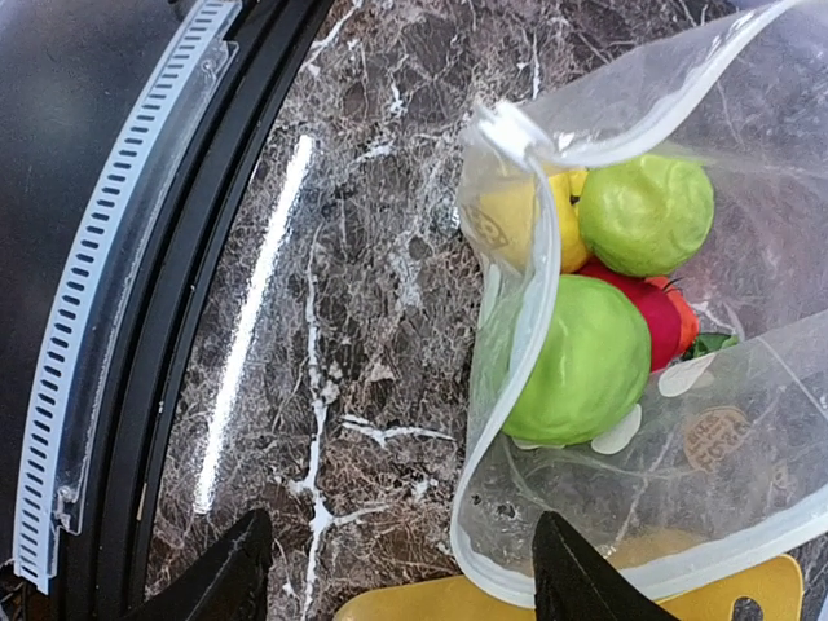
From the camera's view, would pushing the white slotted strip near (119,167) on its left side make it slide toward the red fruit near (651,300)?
yes
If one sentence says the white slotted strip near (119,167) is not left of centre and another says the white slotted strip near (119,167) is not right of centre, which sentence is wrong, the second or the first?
the first
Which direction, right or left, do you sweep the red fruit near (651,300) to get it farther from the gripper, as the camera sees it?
right
